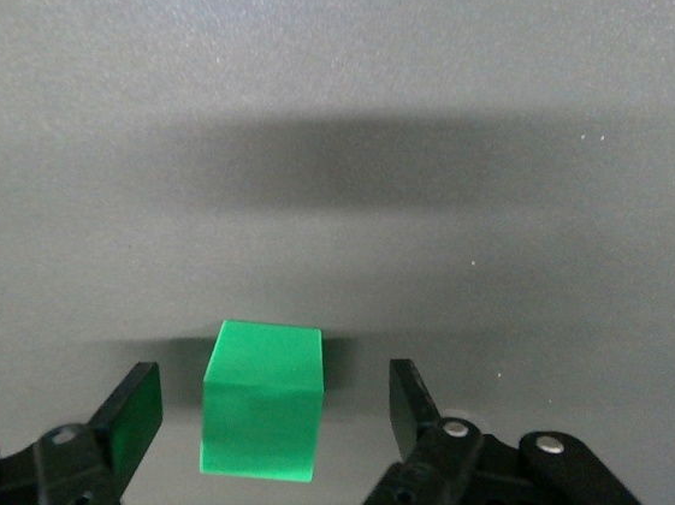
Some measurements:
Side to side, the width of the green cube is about 1.3 inches.
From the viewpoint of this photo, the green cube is 5.2 inches away.
